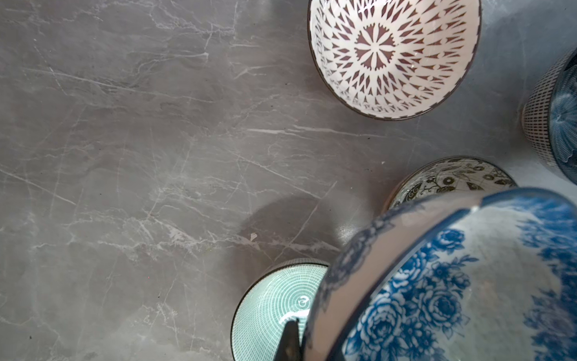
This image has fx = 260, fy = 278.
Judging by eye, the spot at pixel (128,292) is 256 millimetres from the camera.
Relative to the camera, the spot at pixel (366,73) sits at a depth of 220 millimetres.
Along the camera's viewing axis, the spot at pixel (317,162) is 236 millimetres out.
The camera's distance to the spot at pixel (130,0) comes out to 227 millimetres.
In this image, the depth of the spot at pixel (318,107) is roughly 230 millimetres.
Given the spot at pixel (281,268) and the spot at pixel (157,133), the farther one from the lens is the spot at pixel (157,133).
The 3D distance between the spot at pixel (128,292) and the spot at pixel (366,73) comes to 282 millimetres.
